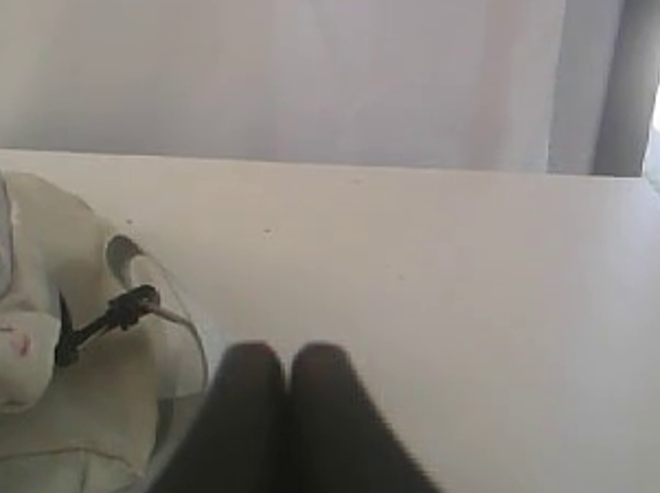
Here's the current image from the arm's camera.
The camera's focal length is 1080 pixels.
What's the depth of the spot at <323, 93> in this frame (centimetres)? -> Approx. 78.4 cm.
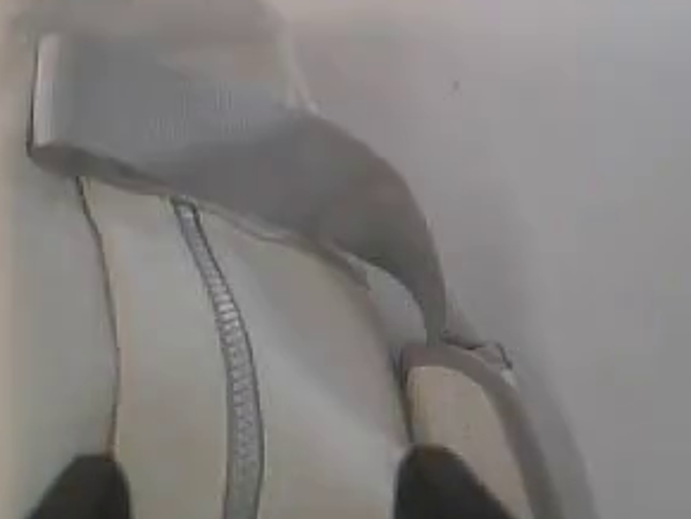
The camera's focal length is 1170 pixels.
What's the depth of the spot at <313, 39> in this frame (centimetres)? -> Approx. 50.8 cm.
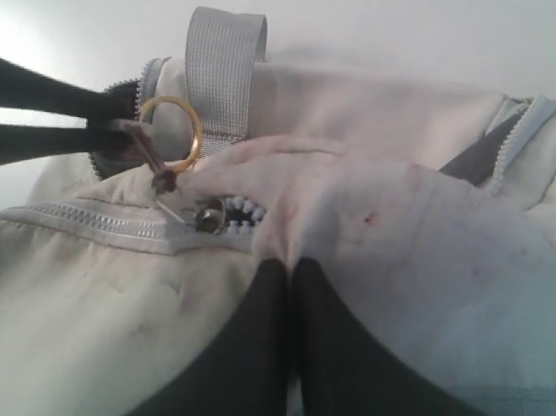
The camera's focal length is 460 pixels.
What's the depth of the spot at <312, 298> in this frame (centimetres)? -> Approx. 9.6 cm.
